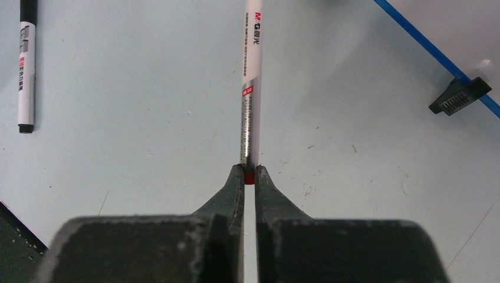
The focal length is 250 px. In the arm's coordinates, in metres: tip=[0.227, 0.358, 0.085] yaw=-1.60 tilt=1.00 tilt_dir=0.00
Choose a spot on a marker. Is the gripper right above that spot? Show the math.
Marker: pixel (26, 53)
Going straight down, the gripper lands at: (256, 171)
Error right in the image: about -0.203 m
Error up in the image: about 0.104 m
Image right, in the arm's axes = (cos(yaw), sin(yaw)) = (cos(-1.60), sin(-1.60)) = (-0.029, -1.000)
Image up, in the arm's axes = (-sin(yaw), cos(yaw)) = (1.000, -0.029)
Move = error right * image right + error up * image up = -0.203 * (-0.029, -1.000) + 0.104 * (1.000, -0.029) = (0.110, 0.200) m
Target = tip + move = (0.227, 0.358) + (0.110, 0.200) = (0.337, 0.558) m
Length of the move = sqrt(0.110^2 + 0.200^2) = 0.228 m
Lined up (within 0.02 m)? 0.228 >= 0.02, so no
